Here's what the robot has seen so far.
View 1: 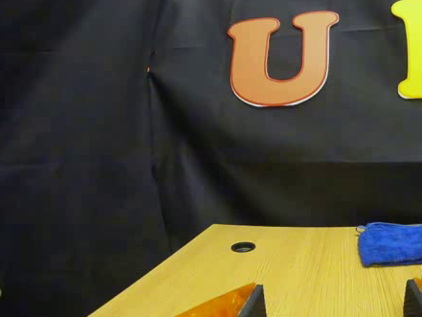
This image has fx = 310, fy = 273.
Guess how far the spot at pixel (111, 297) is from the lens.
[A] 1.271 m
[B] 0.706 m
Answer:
[B]
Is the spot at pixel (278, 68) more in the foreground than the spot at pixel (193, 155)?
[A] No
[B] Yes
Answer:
[B]
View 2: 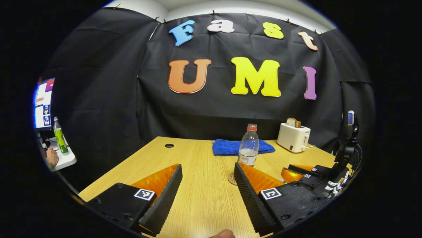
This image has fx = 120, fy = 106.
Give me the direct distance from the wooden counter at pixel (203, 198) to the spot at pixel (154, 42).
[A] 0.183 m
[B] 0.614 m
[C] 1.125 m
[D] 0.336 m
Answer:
[C]
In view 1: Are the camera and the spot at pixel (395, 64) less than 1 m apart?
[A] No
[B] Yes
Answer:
[B]
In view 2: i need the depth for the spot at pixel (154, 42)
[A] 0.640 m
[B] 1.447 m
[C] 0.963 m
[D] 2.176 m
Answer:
[A]
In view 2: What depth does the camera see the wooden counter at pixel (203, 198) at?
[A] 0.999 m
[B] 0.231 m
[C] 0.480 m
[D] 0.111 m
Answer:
[B]
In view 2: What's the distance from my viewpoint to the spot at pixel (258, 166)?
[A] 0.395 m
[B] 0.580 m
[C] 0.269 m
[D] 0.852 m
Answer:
[A]
